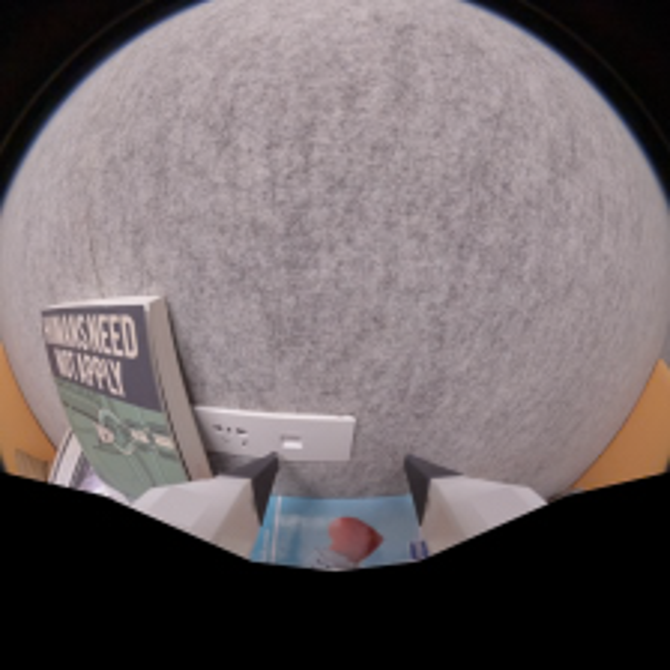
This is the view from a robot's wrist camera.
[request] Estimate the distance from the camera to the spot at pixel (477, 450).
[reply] about 17.0 cm
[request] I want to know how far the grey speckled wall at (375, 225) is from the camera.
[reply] about 8.8 cm
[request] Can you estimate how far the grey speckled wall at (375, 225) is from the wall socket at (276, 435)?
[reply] about 12.7 cm
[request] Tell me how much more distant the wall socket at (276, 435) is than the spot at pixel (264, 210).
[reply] about 6.3 cm
